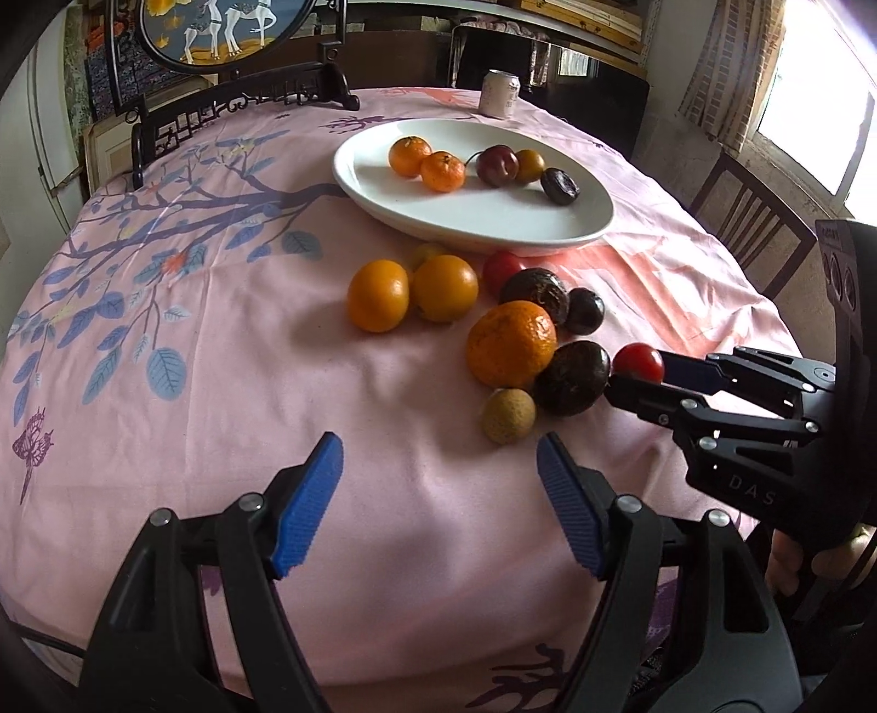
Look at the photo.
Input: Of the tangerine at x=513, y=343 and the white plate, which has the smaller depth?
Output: The tangerine
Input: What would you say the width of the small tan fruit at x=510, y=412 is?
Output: 2.4 cm
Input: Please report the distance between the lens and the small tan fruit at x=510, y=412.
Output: 14.0 cm
